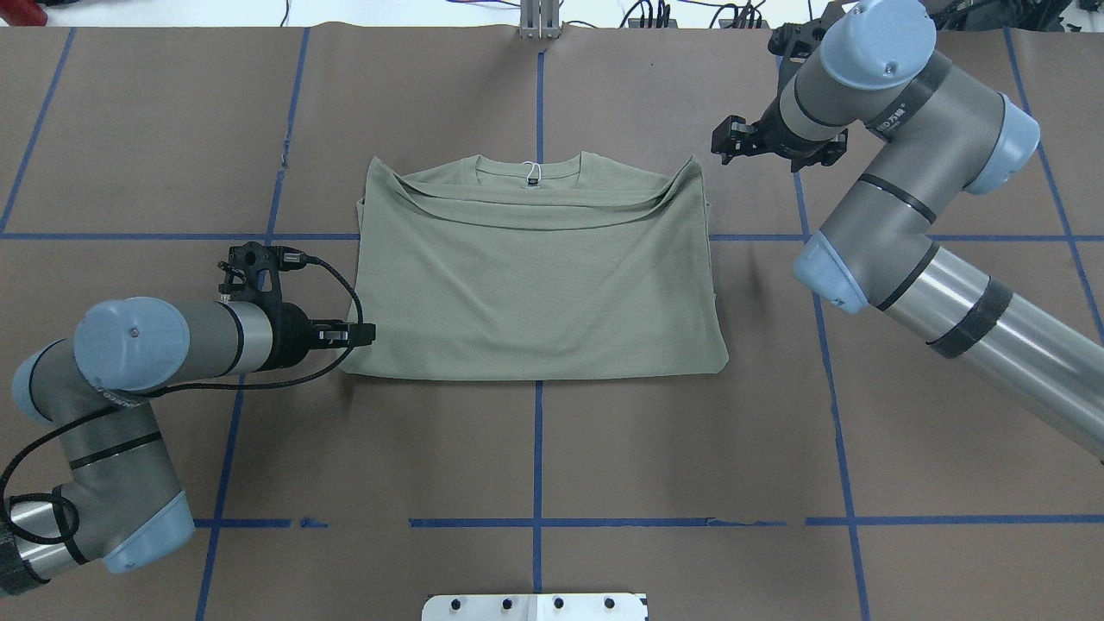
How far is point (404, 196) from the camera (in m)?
0.910
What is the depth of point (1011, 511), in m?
0.768
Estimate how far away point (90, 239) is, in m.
0.891
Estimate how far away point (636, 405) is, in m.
0.812
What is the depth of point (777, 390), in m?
0.821
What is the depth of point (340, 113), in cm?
97.5
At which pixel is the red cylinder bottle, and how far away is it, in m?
(16, 13), 1.122 m
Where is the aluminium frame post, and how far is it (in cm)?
(539, 19), 99.1 cm
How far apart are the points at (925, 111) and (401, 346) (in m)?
0.642
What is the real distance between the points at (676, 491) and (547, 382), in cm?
21.8
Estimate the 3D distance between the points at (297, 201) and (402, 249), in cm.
20.0
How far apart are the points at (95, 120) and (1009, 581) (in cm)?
146.3
